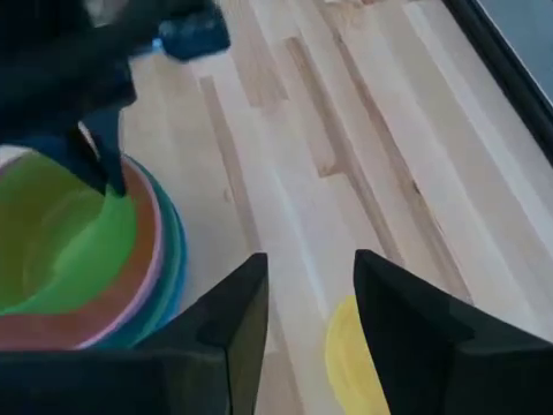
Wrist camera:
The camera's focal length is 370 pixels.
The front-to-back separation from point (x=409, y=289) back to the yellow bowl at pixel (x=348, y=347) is 23.3 cm.
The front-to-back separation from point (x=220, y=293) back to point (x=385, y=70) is 34.7 cm.
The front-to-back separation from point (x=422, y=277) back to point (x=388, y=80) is 8.4 cm.
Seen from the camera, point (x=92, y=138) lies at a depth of 20.8 cm.
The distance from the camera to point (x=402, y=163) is 37.8 cm.
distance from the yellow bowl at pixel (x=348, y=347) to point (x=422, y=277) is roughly 9.3 cm
